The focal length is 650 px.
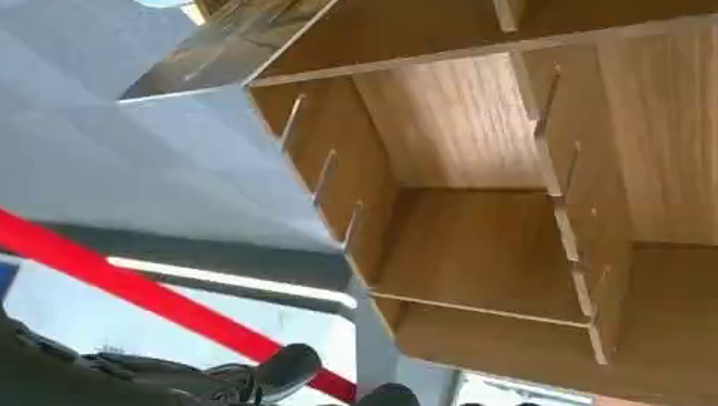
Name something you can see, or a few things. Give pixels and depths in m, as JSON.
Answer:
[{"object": "box", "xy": [708, 146], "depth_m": 0.202}]

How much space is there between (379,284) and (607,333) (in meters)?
0.095

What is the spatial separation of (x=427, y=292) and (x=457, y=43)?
115 mm

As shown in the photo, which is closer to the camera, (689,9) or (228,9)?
(689,9)

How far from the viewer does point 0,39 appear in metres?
2.356

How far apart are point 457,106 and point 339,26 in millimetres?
62

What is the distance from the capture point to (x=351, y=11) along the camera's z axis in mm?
209

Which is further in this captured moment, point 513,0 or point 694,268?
point 694,268

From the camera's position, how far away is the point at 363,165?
0.899 feet

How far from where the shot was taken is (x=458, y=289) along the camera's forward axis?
249 mm

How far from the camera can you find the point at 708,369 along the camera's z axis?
0.206 meters

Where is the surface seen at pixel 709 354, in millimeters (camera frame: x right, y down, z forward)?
(119, 51, 208)

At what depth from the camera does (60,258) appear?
0.880m

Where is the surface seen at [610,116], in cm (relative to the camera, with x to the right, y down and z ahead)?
(8.4, -2.8, 21.3)

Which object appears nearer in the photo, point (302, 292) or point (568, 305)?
point (568, 305)

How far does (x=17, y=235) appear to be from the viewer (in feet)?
2.752

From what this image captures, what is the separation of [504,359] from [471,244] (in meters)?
0.048

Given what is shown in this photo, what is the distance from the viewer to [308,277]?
3575mm
